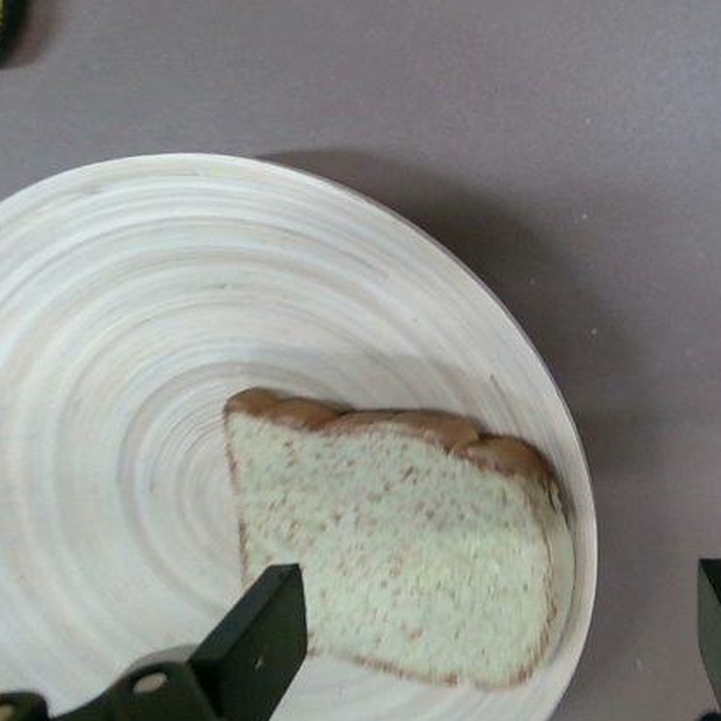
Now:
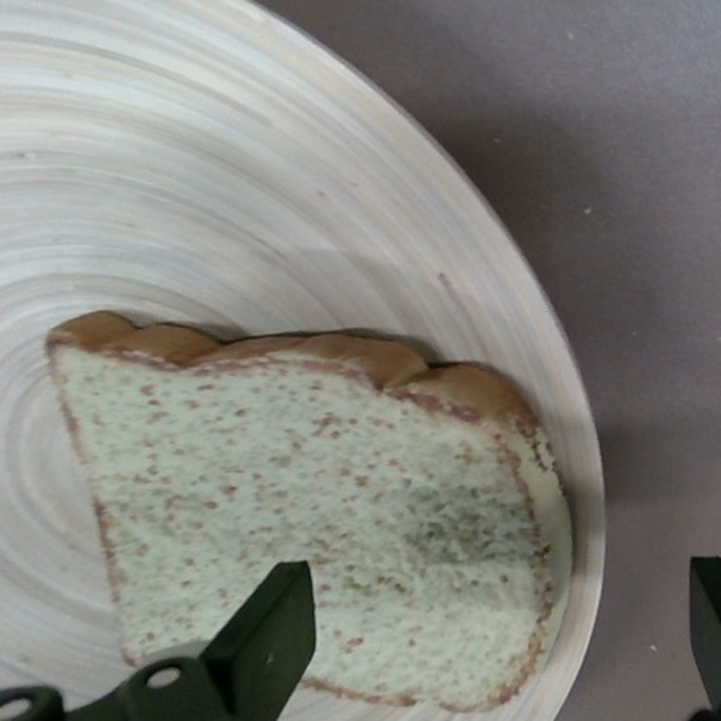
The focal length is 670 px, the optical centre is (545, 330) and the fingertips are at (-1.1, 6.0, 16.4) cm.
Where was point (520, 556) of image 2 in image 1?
[537, 572]
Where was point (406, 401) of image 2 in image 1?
[464, 460]
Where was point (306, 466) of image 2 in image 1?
[392, 503]
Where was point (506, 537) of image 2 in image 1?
[528, 558]
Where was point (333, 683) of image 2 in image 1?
[397, 667]
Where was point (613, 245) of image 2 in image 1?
[611, 356]
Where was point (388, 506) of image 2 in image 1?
[448, 533]
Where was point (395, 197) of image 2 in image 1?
[465, 326]
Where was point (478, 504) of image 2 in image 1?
[509, 534]
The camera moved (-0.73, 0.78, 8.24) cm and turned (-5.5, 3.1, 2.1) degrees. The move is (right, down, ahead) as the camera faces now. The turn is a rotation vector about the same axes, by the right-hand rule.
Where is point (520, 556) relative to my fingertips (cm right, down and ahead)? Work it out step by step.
In image 1: (537, 572)
Lens distortion: small
With the camera's turn undone = (537, 572) rotated by (5.5, -3.1, -2.1) degrees = (509, 503)
Disparity in y = 503 - 556 = -53 px
Pixels from centre = 503 - 330 = 173 px
Depth = (focal length · move down - pixels from centre · move ahead) / disparity = (670 · 0.78 - 173 · 8.24) / (-53) = (522.6 - 1425.52) / (-53) = -902.92 / (-53) = 17.0 cm
Right of the camera = (x - centre x) · depth / focal length = (520 - 545) · 17.0 / 670 = -0.6 cm
Down from the camera = (y - centre y) · depth / focal length = (556 - 330) · 17.0 / 670 = 5.7 cm
Offset = (right, down, depth) - fingertips = (-0.6, 5.7, 17.0) - (-1.1, 6.0, 16.4) = (0.5, -0.3, 0.6) cm
Would the fingertips close on that exact spot? maybe
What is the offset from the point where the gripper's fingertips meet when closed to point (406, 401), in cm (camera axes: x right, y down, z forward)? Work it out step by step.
In image 1: (464, 460)
Lens distortion: small
With the camera's turn undone = (464, 460) rotated by (5.5, -3.1, -2.1) degrees = (432, 399)
Disparity in x = 432 - 406 = 26 px
Pixels from centre = 432 - 545 = -113 px
Depth = (focal length · move right - pixels from centre · move ahead) / disparity = (670 · (-0.73) - (-113) · 8.24) / 26 = (-489.1 - (-931.12)) / 26 = 442.02 / 26 = 17.0 cm
Right of the camera = (x - centre x) · depth / focal length = (406 - 545) · 17.0 / 670 = -3.5 cm
Down from the camera = (y - centre y) · depth / focal length = (401 - 330) · 17.0 / 670 = 1.8 cm
Offset = (right, down, depth) - fingertips = (-3.5, 1.8, 17.0) - (-1.1, 6.0, 16.4) = (-2.4, -4.2, 0.6) cm
Would the fingertips close on that exact spot? no
